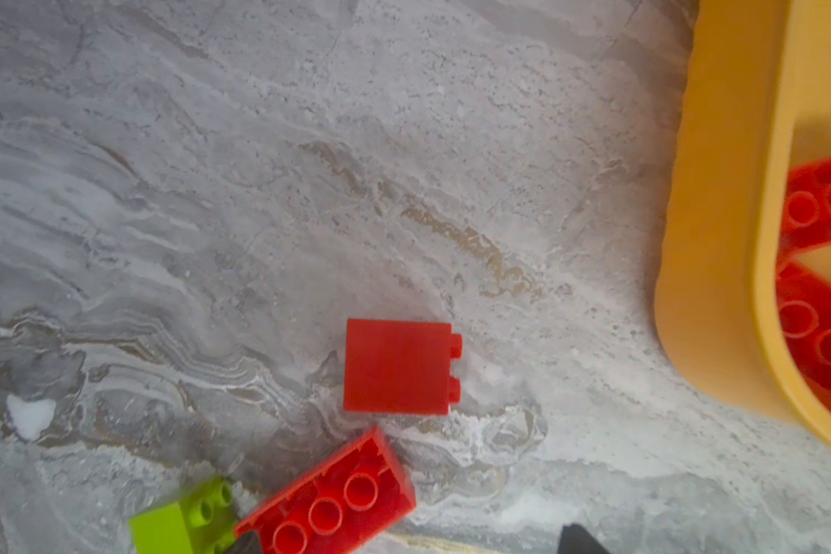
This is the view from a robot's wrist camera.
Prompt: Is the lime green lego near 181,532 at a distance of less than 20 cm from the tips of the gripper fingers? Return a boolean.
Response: True

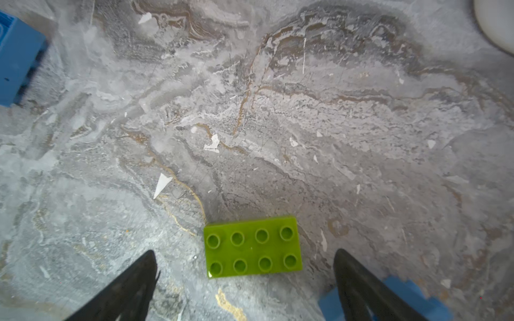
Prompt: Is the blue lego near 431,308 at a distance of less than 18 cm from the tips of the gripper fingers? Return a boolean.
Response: True

